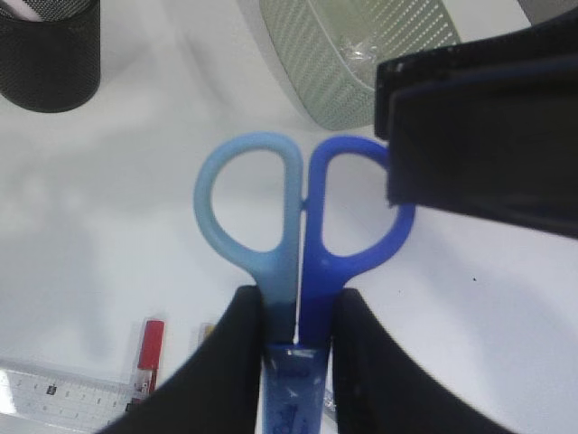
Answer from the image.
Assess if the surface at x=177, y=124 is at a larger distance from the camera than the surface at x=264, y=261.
yes
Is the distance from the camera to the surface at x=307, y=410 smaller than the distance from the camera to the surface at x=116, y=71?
yes
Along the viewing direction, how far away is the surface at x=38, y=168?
about 32.8 cm
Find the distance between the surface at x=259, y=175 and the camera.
about 39.2 cm
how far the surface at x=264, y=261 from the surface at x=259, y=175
about 28.9 cm
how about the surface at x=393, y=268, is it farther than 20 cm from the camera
yes
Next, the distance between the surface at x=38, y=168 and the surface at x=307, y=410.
about 29.4 cm
